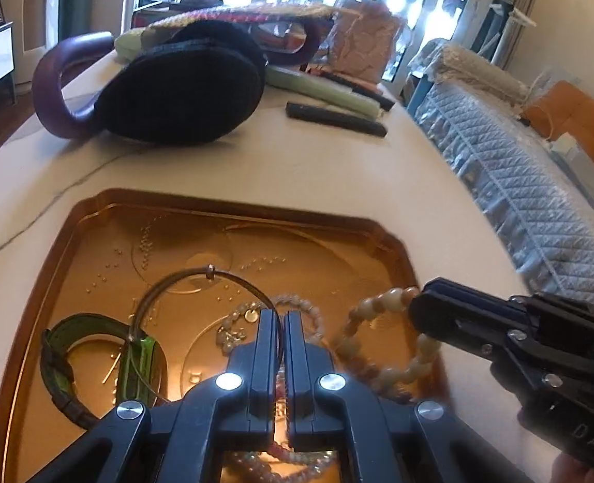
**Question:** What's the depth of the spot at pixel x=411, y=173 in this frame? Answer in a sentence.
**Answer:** From the viewpoint of this photo, the spot at pixel x=411, y=173 is 38.4 centimeters away.

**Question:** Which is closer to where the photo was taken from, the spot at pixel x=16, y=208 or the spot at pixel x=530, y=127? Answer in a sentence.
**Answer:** Of the spot at pixel x=16, y=208 and the spot at pixel x=530, y=127, the camera is closer to the spot at pixel x=16, y=208.

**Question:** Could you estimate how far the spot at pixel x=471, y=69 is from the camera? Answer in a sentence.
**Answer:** Looking through the camera, the spot at pixel x=471, y=69 is about 122.8 centimeters away.

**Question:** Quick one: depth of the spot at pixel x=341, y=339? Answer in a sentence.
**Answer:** The camera sees the spot at pixel x=341, y=339 at a depth of 19.2 centimeters.

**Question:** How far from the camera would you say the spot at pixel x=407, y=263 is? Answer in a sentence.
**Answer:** Relative to the camera, the spot at pixel x=407, y=263 sits at a depth of 23.7 centimeters.

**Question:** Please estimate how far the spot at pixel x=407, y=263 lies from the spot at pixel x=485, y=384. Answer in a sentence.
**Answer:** The vector from the spot at pixel x=407, y=263 to the spot at pixel x=485, y=384 has a length of 11.8 centimeters.

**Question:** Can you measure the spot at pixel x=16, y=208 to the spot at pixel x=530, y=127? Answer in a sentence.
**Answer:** The Euclidean distance from the spot at pixel x=16, y=208 to the spot at pixel x=530, y=127 measures 174.2 centimeters.

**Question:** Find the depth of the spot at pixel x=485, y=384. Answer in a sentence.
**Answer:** As far as I can tell, the spot at pixel x=485, y=384 is 19.7 centimeters from the camera.

